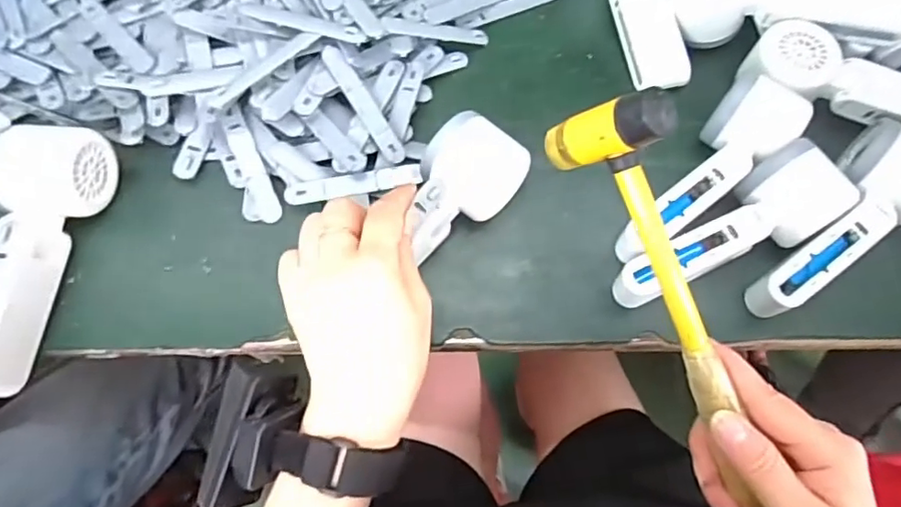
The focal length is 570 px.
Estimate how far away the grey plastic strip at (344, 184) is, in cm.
39.8
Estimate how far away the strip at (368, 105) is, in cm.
40.2
